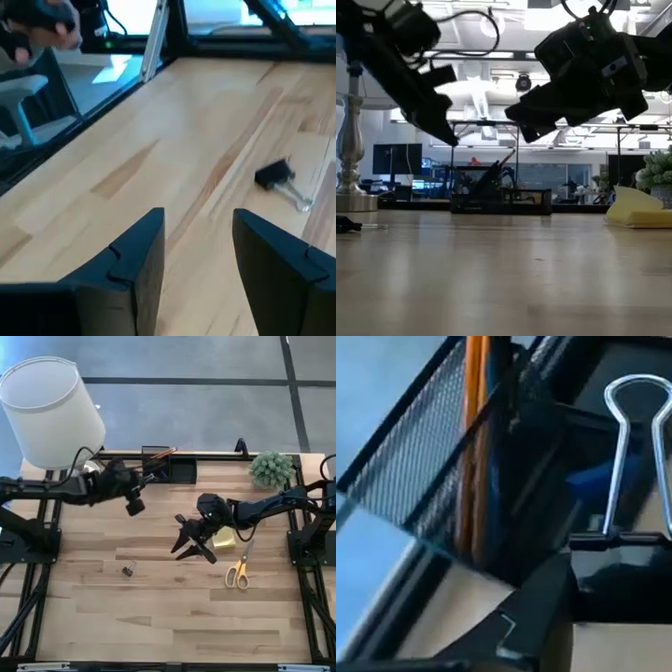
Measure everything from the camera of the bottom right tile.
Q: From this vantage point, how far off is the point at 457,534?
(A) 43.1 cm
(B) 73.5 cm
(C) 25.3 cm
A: (C) 25.3 cm
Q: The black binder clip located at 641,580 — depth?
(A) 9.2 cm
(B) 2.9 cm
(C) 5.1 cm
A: (A) 9.2 cm
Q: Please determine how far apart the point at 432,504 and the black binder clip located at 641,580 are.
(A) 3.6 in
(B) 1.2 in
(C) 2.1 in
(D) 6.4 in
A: (D) 6.4 in
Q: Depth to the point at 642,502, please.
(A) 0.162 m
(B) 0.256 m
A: (B) 0.256 m
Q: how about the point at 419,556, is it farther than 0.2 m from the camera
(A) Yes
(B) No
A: (A) Yes
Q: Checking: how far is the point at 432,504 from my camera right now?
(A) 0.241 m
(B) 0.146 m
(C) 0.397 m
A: (A) 0.241 m
